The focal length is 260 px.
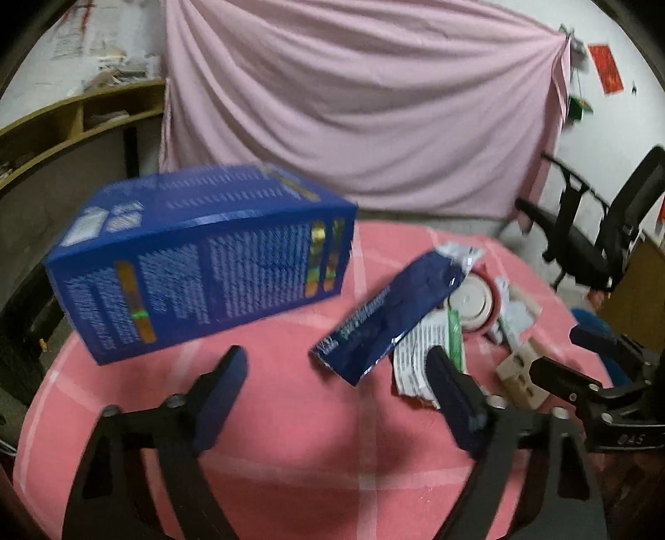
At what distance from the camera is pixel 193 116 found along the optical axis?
29.13 inches

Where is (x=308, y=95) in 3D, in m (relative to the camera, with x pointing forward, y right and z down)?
(0.760, -0.094, -0.682)

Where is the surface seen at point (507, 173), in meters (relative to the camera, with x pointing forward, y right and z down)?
(0.915, 0.811, -0.501)

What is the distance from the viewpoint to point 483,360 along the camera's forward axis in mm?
166

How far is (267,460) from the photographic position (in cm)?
9.5

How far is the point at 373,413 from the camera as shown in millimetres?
125

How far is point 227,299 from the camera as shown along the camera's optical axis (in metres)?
0.14

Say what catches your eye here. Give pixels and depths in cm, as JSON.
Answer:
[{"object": "pink round container", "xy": [477, 303], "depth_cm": 17.2}, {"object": "pink counter", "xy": [291, 436], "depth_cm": 10.8}]

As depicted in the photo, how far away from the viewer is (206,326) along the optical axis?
0.14 m

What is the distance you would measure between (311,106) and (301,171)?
0.27m

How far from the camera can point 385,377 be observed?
0.15 meters

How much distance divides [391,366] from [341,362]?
3.9 centimetres

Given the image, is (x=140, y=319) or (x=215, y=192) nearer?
(x=140, y=319)

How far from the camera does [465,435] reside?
0.207 ft

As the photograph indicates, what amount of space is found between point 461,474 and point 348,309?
13.6 centimetres

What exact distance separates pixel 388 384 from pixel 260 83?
103.1 centimetres

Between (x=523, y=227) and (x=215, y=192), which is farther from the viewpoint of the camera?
(x=523, y=227)

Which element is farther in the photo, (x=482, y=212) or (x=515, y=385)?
(x=482, y=212)
